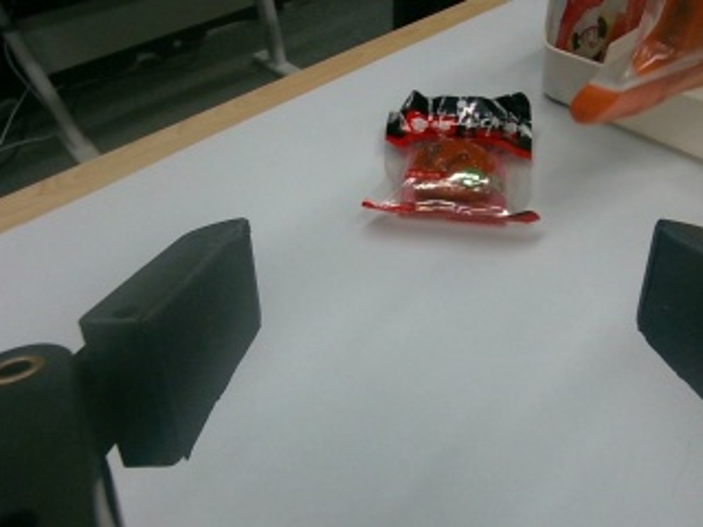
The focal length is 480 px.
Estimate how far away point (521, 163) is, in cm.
36.7
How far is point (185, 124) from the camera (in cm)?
44.2
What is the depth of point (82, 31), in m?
1.373
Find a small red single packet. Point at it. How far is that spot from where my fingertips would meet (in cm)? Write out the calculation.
Where the fingertips would meet: pixel (440, 243), depth ≈ 10.8 cm
Small red single packet: pixel (455, 165), depth ≈ 33.7 cm
Ahead = object depth − fingertip depth = 33.7 − 10.8 = 22.9 cm
Right of the fingertips ≈ 2.1 cm
Down from the fingertips ≈ -6.5 cm
Distance = √(ahead² + right² + down²) = √(22.9² + 2.1² + (-6.5)²) = 23.9 cm
